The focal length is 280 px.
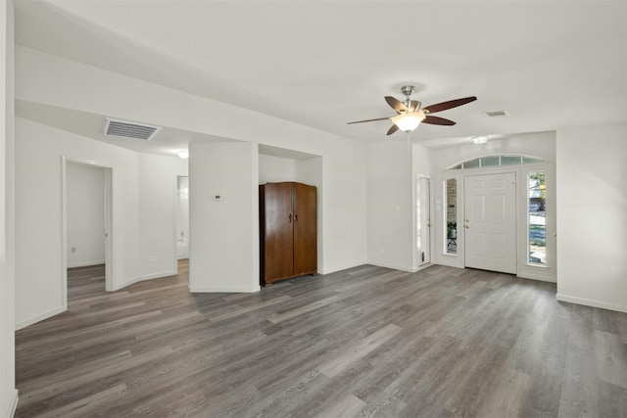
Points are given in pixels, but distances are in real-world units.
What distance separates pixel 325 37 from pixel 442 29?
87 cm

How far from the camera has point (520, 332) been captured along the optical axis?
3.03m

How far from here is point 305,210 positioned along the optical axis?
521cm

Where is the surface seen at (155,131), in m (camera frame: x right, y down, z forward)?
(-2.05, -1.01, 3.60)

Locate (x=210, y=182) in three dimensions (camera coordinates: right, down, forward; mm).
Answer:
(-1615, -413, 4336)

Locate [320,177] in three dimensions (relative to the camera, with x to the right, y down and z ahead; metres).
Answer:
(0.14, -0.61, 5.39)

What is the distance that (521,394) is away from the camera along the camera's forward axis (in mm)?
2037

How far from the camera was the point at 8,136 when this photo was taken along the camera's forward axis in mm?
1741

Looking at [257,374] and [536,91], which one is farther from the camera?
[536,91]

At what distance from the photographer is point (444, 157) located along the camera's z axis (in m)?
6.20

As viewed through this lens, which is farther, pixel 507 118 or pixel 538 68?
pixel 507 118

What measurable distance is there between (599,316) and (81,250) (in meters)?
9.33

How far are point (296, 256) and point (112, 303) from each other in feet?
9.23

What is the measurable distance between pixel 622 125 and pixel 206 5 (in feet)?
17.2

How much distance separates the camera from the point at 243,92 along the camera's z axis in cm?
337

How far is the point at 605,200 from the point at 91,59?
6.37 meters

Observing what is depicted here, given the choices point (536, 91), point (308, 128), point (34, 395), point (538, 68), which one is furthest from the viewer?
point (308, 128)

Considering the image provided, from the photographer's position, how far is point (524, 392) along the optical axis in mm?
2068

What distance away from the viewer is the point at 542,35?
2096mm

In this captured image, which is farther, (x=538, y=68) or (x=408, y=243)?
(x=408, y=243)

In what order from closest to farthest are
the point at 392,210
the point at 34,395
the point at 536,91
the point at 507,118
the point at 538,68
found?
the point at 34,395 < the point at 538,68 < the point at 536,91 < the point at 507,118 < the point at 392,210

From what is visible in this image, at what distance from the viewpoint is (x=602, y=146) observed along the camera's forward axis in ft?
12.6

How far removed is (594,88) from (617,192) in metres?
1.76
